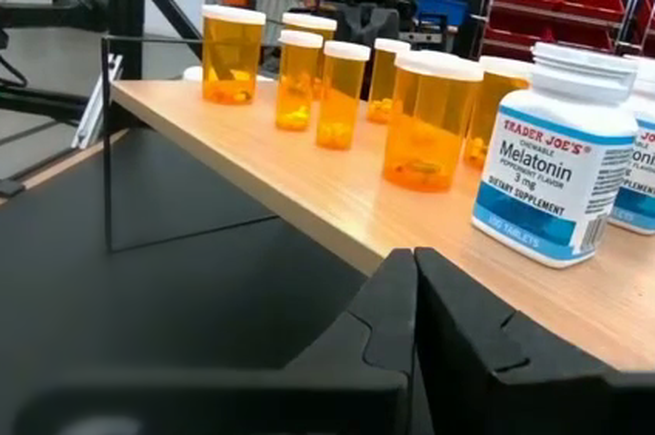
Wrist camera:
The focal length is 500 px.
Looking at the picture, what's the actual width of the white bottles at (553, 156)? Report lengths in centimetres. 5.3
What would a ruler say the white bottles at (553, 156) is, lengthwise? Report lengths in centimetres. 8.1
